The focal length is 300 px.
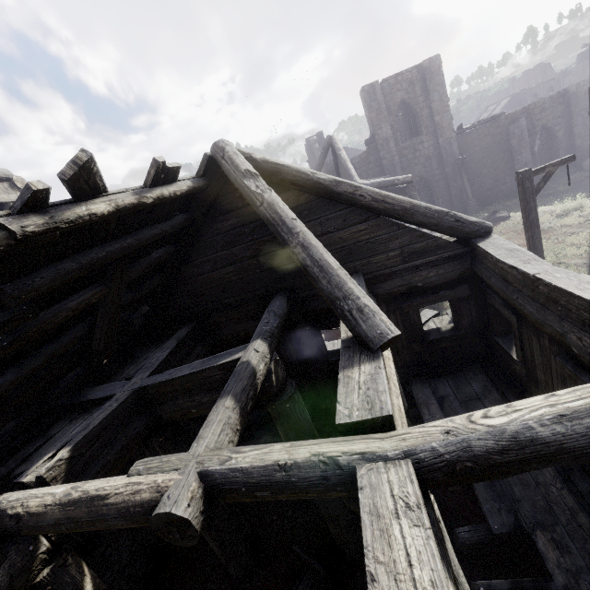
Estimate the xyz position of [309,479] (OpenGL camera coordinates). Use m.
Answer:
(0.11, -1.41, -2.25)

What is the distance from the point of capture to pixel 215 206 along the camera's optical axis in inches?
245

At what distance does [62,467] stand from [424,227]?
6.66m

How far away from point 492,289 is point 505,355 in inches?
54.7

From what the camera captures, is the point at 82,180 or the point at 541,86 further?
the point at 541,86

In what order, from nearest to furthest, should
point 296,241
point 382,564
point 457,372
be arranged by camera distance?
point 382,564 → point 296,241 → point 457,372

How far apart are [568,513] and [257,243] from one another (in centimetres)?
647

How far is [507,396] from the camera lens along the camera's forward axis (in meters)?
5.81

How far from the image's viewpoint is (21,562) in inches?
118

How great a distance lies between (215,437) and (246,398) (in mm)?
668

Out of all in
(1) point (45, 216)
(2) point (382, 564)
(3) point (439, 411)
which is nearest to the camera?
(2) point (382, 564)

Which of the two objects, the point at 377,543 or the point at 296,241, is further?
the point at 296,241

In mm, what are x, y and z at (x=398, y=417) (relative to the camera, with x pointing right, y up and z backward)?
(1038, -1222, -2951)

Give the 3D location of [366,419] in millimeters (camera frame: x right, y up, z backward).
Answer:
(612, -1069, -2525)

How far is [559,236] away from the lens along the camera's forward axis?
14.9 m

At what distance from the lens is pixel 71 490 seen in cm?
285

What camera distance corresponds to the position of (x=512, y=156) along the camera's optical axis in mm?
24219

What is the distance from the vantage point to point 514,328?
16.7 feet

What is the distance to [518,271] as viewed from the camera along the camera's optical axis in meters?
4.19

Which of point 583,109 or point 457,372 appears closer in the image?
point 457,372

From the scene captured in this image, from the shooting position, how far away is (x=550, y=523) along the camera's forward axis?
3891mm

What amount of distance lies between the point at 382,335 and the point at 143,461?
108 inches

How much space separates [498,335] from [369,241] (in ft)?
10.8
